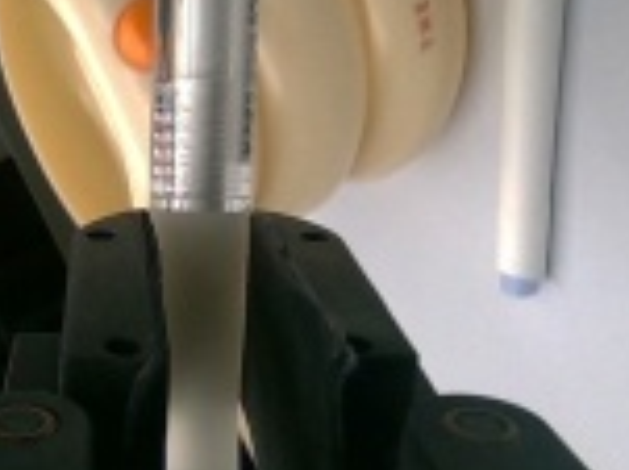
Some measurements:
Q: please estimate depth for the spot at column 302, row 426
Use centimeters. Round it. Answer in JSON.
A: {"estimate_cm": 9}
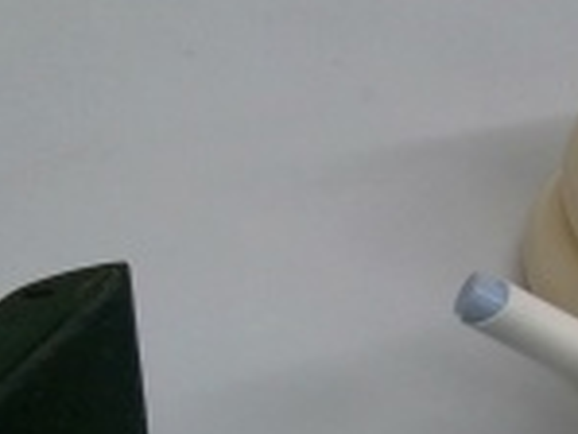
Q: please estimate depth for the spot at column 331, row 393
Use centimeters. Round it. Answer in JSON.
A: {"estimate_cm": 23}
